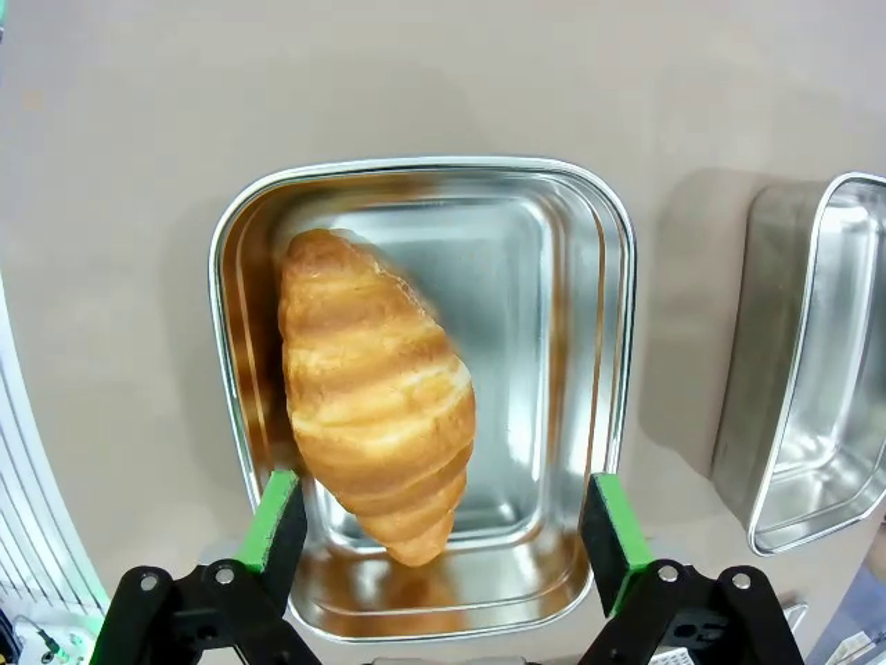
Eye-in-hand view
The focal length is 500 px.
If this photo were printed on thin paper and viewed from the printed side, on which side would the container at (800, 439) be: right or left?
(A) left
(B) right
(B)
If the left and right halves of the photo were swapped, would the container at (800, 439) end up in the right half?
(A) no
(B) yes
(A)
